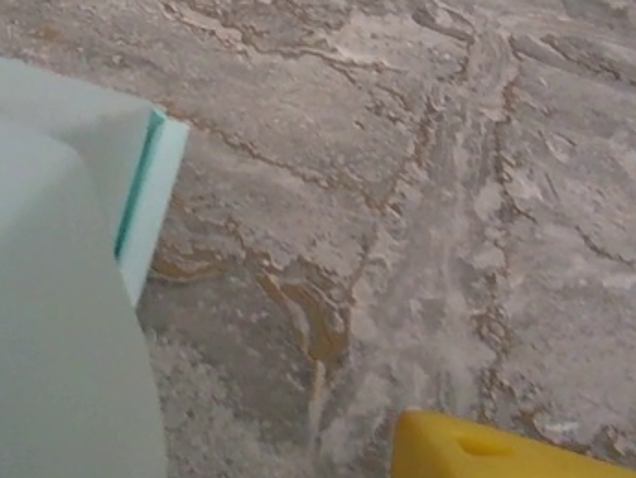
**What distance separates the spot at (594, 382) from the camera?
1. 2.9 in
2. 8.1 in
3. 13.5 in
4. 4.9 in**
2

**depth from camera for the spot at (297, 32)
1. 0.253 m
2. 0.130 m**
1

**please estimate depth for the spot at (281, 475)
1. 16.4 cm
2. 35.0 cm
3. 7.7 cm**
1

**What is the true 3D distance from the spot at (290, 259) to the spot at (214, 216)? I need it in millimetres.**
24 mm

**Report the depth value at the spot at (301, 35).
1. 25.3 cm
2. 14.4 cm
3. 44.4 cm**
1

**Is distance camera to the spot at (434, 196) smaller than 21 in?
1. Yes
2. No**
1

